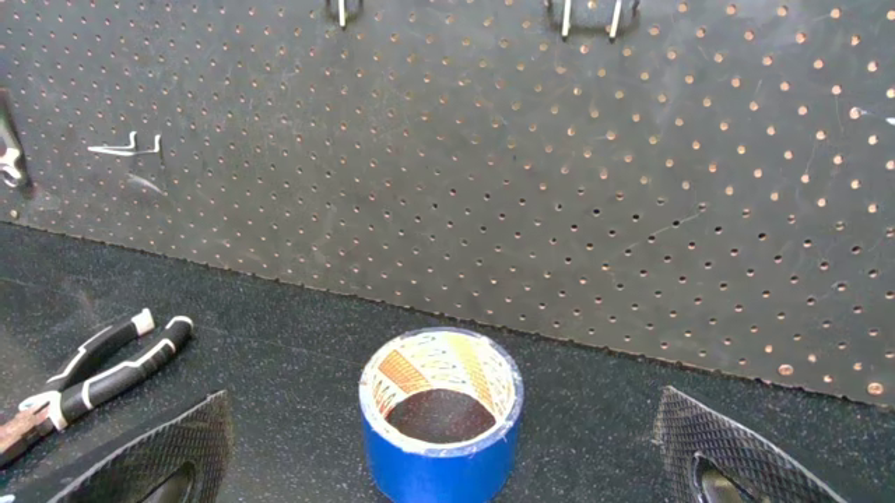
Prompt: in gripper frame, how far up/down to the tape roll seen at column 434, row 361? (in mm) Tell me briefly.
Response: You'd move 111mm down.

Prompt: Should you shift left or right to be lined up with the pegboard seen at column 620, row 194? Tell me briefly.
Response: The pegboard seen at column 620, row 194? right.

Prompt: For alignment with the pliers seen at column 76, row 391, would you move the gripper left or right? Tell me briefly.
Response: Hmm, left.

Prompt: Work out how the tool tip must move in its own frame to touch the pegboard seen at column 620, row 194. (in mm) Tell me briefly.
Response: Shift 115mm to the right, 37mm down and 224mm forward.

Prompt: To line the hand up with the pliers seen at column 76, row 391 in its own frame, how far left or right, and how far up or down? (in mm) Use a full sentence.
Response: It's 228mm to the left and 131mm down in the gripper's frame.

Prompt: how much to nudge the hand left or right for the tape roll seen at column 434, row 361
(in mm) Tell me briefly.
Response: Maybe 9mm to the left.

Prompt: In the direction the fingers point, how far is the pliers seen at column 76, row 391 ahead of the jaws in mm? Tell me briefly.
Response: Roughly 127mm.

